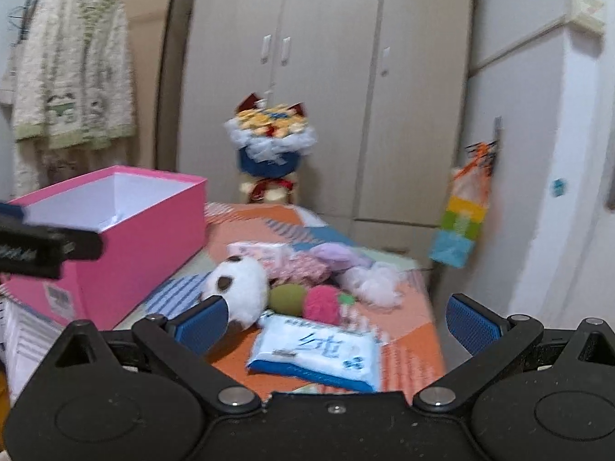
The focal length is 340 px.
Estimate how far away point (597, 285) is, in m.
0.62
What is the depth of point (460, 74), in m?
1.14
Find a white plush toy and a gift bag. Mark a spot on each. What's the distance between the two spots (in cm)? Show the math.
White plush toy: pixel (239, 278), depth ≈ 34.4 cm
Gift bag: pixel (467, 206), depth ≈ 82.8 cm
Offset across the image ≈ 44.9 cm
Depth offset = 82.8 - 34.4 = 48.4 cm
Total distance = √(offset across the image² + depth offset²) = √(44.9² + 48.4²) = 66.0 cm
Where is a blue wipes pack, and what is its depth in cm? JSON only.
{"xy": [291, 346], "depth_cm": 30.6}
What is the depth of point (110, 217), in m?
0.53
